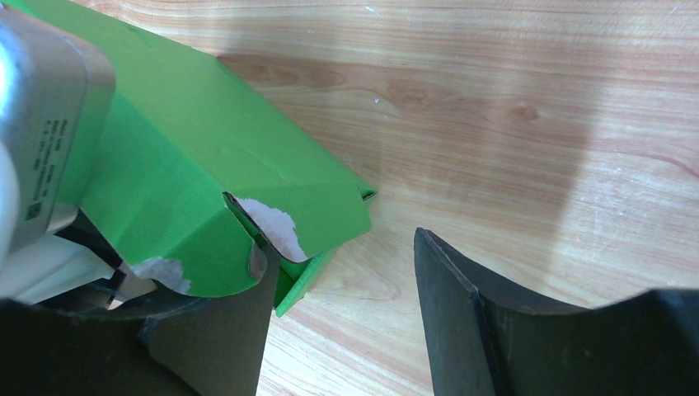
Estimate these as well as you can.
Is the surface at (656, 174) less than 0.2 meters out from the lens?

Yes

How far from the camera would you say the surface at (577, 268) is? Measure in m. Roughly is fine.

0.14

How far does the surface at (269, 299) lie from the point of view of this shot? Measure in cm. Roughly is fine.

13

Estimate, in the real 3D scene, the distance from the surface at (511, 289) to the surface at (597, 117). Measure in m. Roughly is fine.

0.08

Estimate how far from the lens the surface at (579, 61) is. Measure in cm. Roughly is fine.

13

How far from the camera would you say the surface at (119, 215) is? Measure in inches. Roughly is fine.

3

